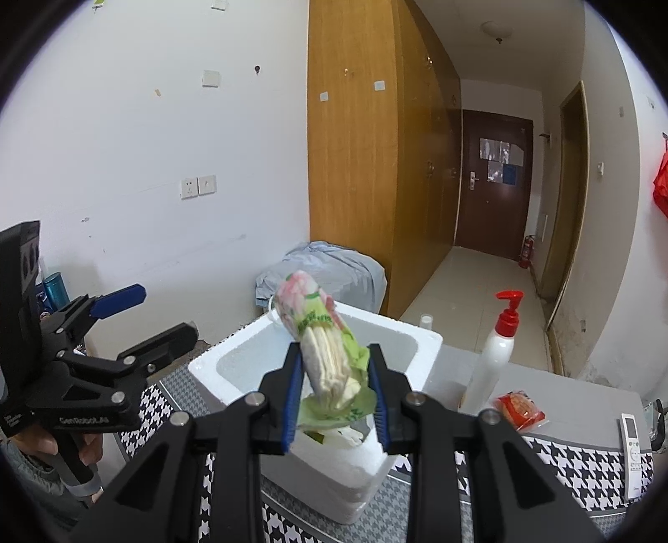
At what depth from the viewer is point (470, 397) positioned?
0.903ft

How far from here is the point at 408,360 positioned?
0.784 ft

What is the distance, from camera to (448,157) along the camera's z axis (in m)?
2.186

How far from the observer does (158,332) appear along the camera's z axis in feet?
3.102

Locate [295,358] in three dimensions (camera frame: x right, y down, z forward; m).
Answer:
(-0.016, 0.030, 0.099)

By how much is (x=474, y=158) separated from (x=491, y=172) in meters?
0.306

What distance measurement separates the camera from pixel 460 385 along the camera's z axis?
36.0 centimetres

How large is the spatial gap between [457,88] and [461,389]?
3567 millimetres

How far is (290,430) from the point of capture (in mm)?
70

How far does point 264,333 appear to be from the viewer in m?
0.251

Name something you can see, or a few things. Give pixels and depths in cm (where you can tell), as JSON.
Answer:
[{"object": "white remote", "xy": [632, 442]}, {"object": "floral tissue pack", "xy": [323, 348], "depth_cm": 9.5}, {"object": "red snack packet", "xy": [520, 409], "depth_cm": 26.9}]

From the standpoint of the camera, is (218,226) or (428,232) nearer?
(218,226)

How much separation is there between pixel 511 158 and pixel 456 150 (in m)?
0.868

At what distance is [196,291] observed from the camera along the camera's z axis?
1.085 m

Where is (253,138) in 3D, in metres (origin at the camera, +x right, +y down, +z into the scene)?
(-0.409, -0.737, 1.092)

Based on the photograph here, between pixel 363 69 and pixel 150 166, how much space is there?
1163 millimetres

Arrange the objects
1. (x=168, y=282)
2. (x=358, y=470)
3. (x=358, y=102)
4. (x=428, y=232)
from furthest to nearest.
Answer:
(x=428, y=232)
(x=358, y=102)
(x=168, y=282)
(x=358, y=470)

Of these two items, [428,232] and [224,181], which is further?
[428,232]
